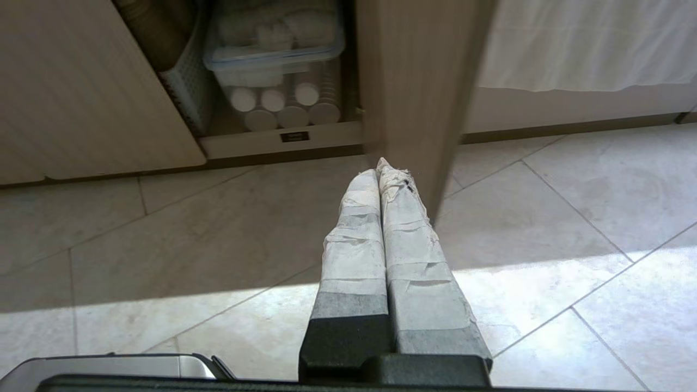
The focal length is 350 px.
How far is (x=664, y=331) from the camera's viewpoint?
2.138 feet

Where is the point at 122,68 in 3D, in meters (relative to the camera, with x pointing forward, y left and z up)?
(0.648, 0.424, 0.241)

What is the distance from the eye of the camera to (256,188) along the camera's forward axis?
0.902m

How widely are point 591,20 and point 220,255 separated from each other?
0.898 metres

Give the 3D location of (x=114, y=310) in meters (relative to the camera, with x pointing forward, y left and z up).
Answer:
(0.740, 0.503, -0.242)

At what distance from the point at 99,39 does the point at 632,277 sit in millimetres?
1120

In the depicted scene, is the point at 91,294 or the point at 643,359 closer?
the point at 643,359

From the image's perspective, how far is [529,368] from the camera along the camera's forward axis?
634 mm

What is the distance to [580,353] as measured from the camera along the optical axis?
2.106 ft

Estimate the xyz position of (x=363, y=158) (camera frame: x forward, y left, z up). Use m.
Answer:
(0.938, -0.038, 0.103)

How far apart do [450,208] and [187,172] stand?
0.694 meters

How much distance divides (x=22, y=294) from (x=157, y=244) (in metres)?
0.297

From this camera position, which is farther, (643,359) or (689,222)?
(689,222)

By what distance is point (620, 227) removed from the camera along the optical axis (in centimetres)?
78.3

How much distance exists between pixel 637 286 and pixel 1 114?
1.350m

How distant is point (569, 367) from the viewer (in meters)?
0.629

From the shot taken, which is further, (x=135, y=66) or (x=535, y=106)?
(x=535, y=106)

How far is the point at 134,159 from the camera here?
2.803 ft

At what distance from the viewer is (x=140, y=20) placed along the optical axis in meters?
0.702

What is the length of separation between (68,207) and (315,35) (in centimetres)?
77.4

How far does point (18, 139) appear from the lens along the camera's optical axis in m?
0.767
